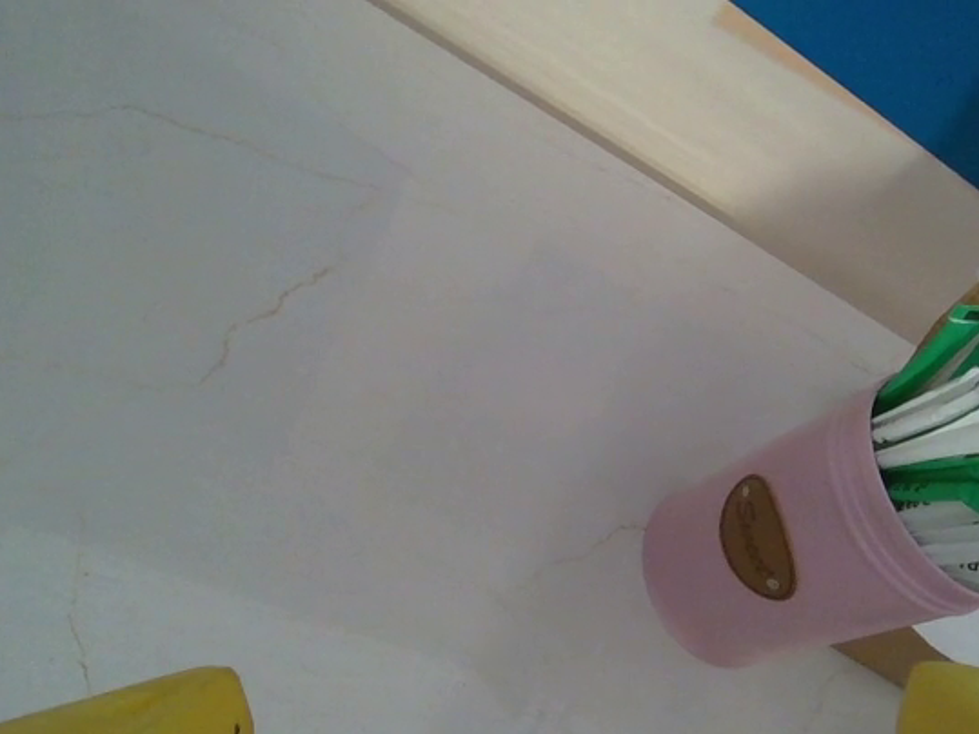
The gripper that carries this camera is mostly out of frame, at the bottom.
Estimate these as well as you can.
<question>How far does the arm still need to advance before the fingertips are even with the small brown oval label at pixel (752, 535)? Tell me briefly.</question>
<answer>204 millimeters along the approach axis.</answer>
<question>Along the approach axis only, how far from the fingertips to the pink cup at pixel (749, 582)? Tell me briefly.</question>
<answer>Around 197 millimeters forward.</answer>
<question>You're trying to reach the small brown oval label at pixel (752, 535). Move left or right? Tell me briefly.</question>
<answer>Confirmed: right.</answer>
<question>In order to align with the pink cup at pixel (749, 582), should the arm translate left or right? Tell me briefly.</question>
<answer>I'm going with right.</answer>
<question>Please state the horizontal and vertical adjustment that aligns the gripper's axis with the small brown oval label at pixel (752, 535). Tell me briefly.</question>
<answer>It's 83 millimeters right and 109 millimeters down.</answer>
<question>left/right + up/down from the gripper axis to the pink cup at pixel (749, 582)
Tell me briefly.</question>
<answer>It's 83 millimeters right and 131 millimeters down.</answer>
